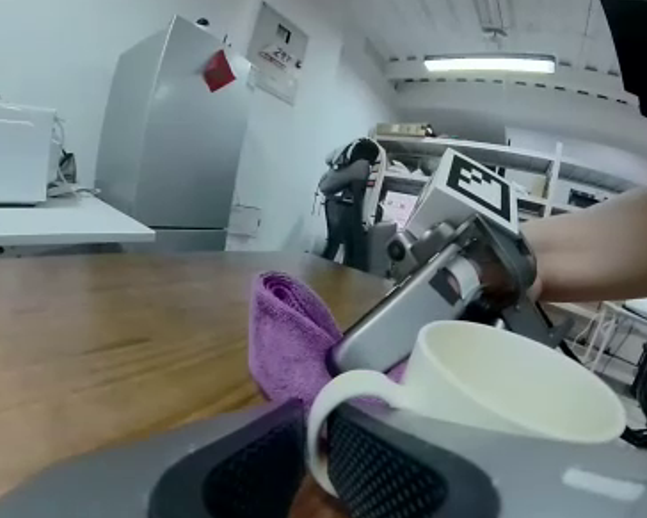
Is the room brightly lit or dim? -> Brightly lit
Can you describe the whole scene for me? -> In the foreground, dark-padded gripper fingers hold a pale mug, with a purple cloth and another gripper-like device carrying a black-and-white marker beside it. A wooden tabletop stretches behind them. Further back are a grey fridge with a red item on it, a white table, shelves and a ceiling light.
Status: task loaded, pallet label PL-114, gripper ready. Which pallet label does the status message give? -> PL-114
How far away from the viewer does the spot at (192, 385) sit? -> 0.169 m
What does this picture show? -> A gripper holds a cream mug by its handle while a second hand-held device presses a purple cloth near it above a wooden table.
What distance separates the cloth at (292, 337) from the handle at (319, 420)? -> 0.048 m
